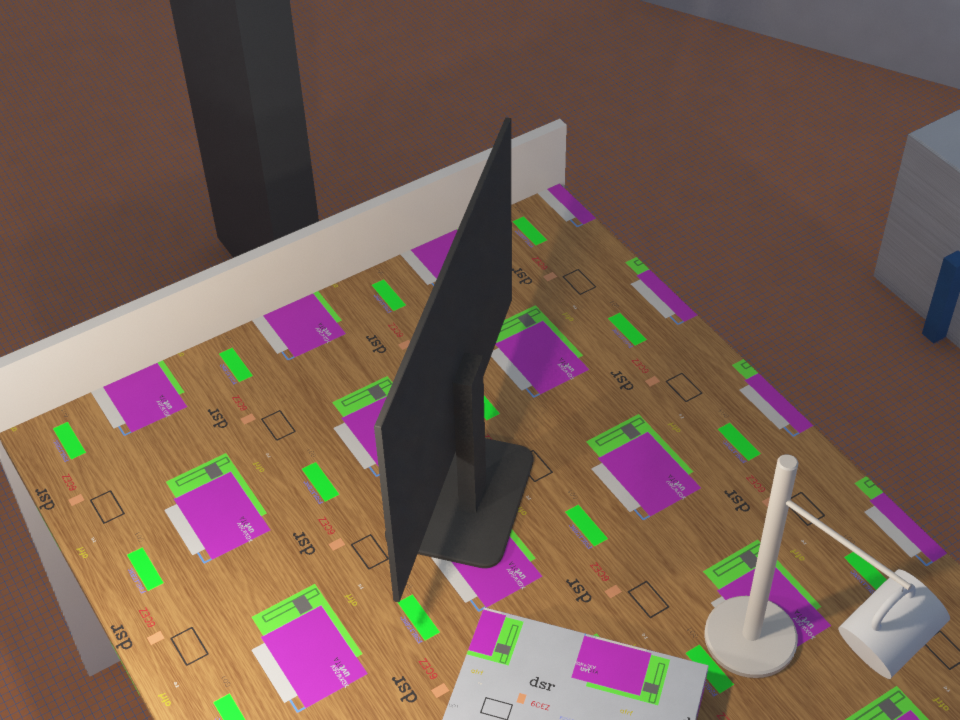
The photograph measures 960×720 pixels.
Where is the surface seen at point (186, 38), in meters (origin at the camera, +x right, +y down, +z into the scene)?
(-0.602, -0.659, 3.048)

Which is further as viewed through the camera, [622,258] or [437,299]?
[622,258]

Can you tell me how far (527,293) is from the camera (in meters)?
2.404

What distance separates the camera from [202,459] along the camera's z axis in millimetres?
2183

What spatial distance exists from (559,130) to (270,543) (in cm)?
87.8

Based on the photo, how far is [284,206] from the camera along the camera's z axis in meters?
3.068

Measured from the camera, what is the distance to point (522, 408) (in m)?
2.238

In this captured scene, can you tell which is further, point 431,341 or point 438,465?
point 438,465

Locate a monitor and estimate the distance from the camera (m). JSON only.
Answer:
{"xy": [452, 401], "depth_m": 1.929}

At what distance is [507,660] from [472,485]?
0.270 metres

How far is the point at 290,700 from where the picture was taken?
1.911 meters

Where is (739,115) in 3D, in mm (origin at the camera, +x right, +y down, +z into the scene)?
(664, -626, 3803)

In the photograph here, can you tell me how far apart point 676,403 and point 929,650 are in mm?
521

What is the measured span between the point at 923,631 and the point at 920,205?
167.8cm

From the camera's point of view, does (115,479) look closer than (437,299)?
No

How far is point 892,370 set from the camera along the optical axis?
10.506ft

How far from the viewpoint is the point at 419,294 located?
94.77 inches

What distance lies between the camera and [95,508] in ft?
6.976
